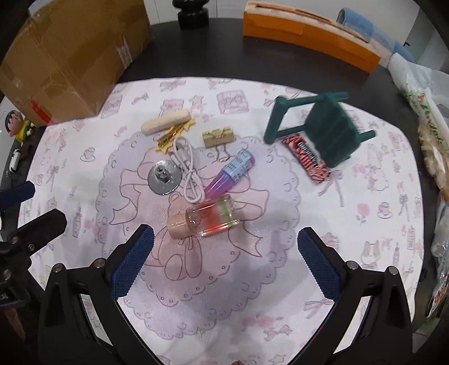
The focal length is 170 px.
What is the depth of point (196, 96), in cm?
21.2
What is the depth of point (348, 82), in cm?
23.4
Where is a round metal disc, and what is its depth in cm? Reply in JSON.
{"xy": [164, 177], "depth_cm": 16.9}
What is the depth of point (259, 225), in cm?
15.5
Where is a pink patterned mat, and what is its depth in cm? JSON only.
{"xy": [252, 295], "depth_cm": 13.2}
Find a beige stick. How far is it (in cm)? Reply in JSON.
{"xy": [165, 125], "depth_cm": 18.5}
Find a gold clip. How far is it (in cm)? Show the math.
Pixel: (218, 137)
Edge pixels: (202, 140), (233, 133)
Size in the image = sqrt((233 - 202)^2 + (140 - 133)^2) = 32 px
Actual size ≈ 3.2 cm
Depth = focal length * actual size / size in the image = 170 * 3.2 / 32 = 17.0 cm
